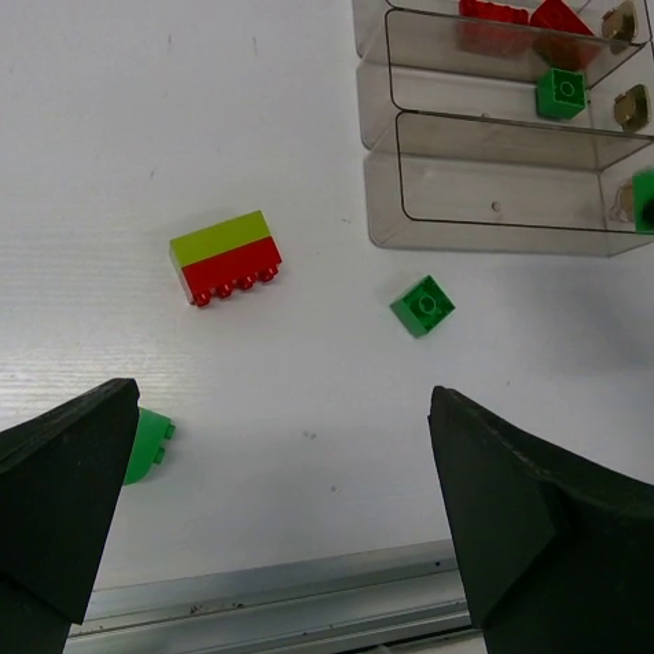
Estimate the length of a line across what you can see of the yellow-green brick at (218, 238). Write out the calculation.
Physical size ≈ 6.3 cm
Edges: (174, 254), (264, 222)
Size in pixels = √((264 − 174)² + (254 − 222)²) = 96 px
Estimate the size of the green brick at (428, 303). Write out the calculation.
Physical size ≈ 3.8 cm
Edges: (403, 324), (442, 292)
Size in pixels = √((442 − 403)² + (324 − 292)²) = 50 px
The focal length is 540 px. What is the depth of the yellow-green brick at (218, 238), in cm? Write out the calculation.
Distance = focal length × physical size ÷ size in pixels = 540 × 6.3 ÷ 96 = 35.4 cm
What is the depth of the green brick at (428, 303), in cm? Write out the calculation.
Distance = focal length × physical size ÷ size in pixels = 540 × 3.8 ÷ 50 = 41.0 cm
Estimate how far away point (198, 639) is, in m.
0.34
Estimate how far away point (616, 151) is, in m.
0.43
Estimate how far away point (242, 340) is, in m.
0.37
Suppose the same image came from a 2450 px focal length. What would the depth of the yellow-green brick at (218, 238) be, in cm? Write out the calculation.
Distance = focal length × physical size ÷ size in pixels = 2450 × 6.3 ÷ 96 = 160.8 cm
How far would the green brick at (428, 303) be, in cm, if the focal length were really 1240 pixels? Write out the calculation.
Distance = focal length × physical size ÷ size in pixels = 1240 × 3.8 ÷ 50 = 94.2 cm
